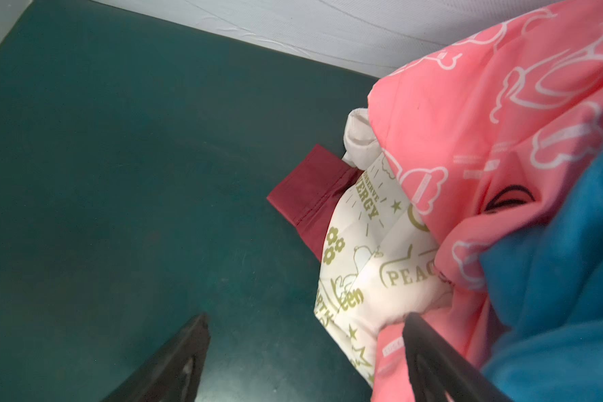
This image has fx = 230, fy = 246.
What lateral correction lines the TCP up with the blue cloth near (x=550, y=299)? right by 107 mm
Ignoring left-right and up-down, how far ahead of the fingers along the approach axis is the cream printed cloth near (x=373, y=275)? around 78 mm
fingertips to the blue cloth near (x=550, y=299), forward component along the approach axis only? around 5 mm
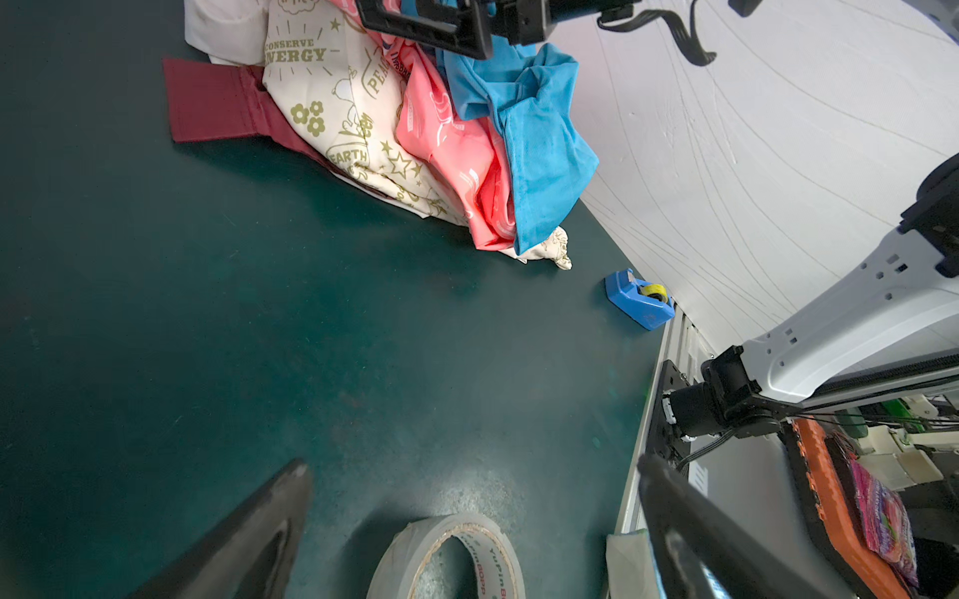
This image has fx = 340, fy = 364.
What lateral correction lines the TCP up with the tape roll near (x=451, y=554)? left by 16 mm
Ignoring left-right and up-down, how far ahead of the fingers along the approach axis is the tape roll near (x=451, y=554)? around 81 mm
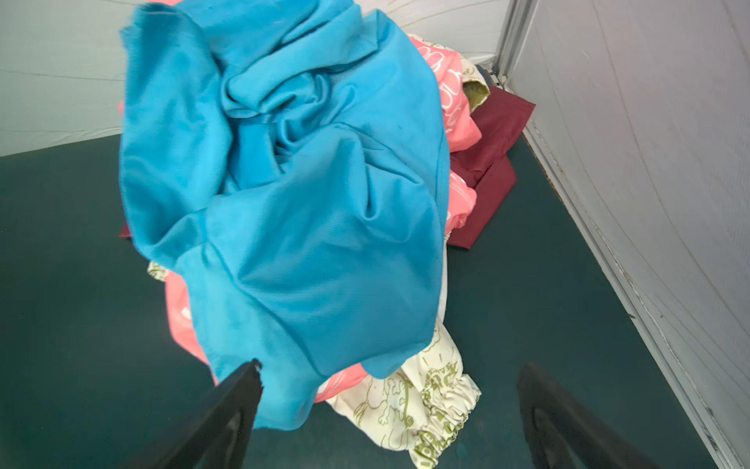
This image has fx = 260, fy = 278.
What lateral correction lines the TCP up with the bright blue cloth near (x=284, y=183)? left by 58 mm
Ignoring left-right and up-down, how far ahead of the fingers along the approach axis is the bright blue cloth near (x=284, y=183)? around 99 mm
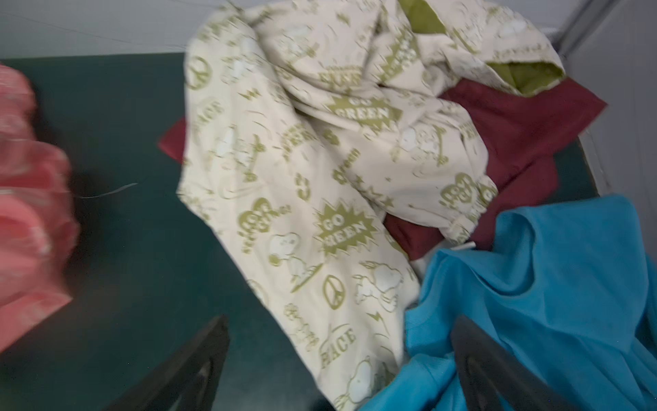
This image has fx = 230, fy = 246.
What lateral correction lines the TCP up with the maroon cloth near (x=526, y=124)? right by 246 mm
Ignoring left-right and up-down, how far ahead of the fingers along the approach axis is the maroon cloth near (x=526, y=124)? around 235 mm
